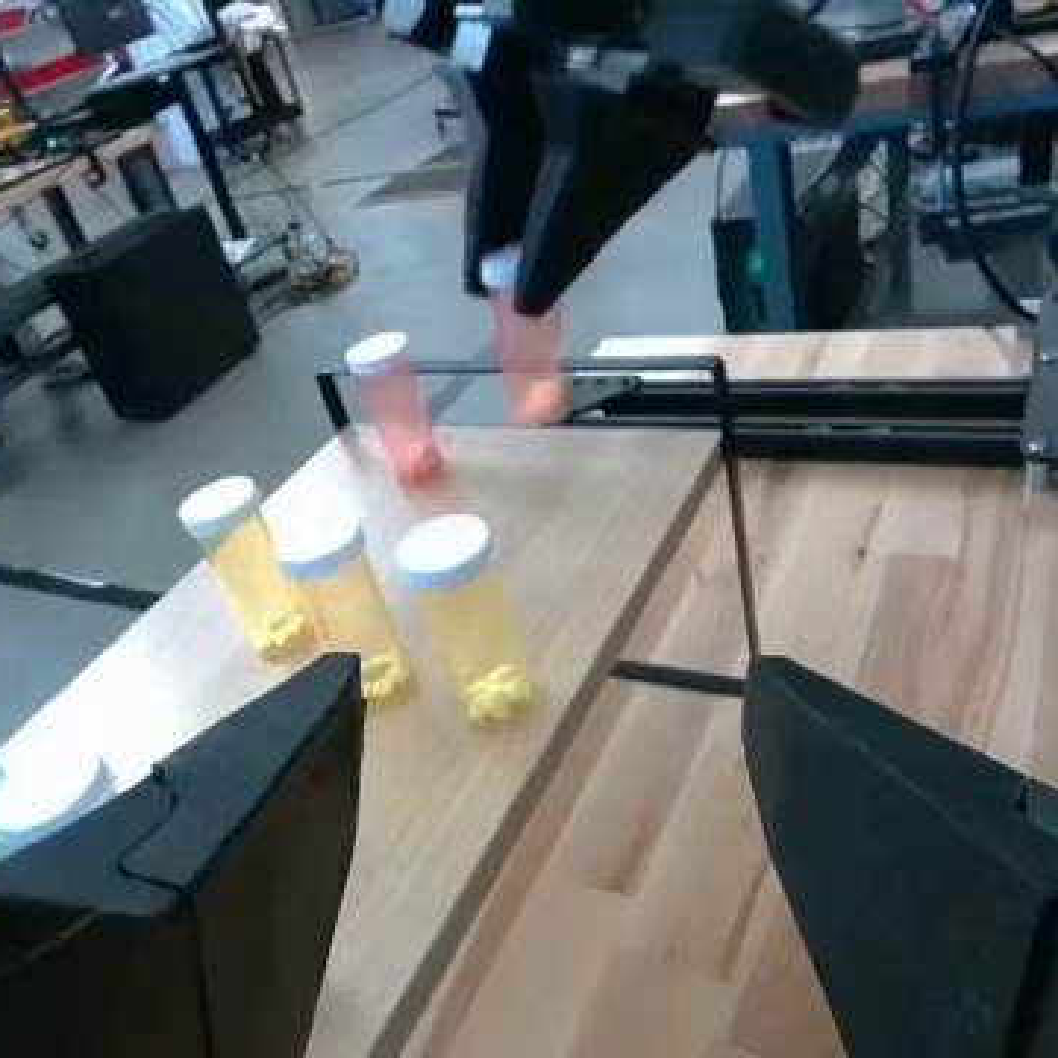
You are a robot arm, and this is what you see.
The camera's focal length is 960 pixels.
Suppose you tipped the photo onto its side so its top edge faced right. Which of the white-capped amber-yellow plastic medicine bottle located at 324,548 or the pink bottle located at 377,362 would sit nearer the left edge? the white-capped amber-yellow plastic medicine bottle
Suppose a radar at the camera lens pinged once. Would the echo off the pink bottle located at 377,362 arrive before the echo off the yellow medicine bottle located at 442,556? no
If a background remover erased everything farther away than the nearer of the pink bottle located at 377,362 and the yellow medicine bottle located at 442,556, would the pink bottle located at 377,362 survive? no
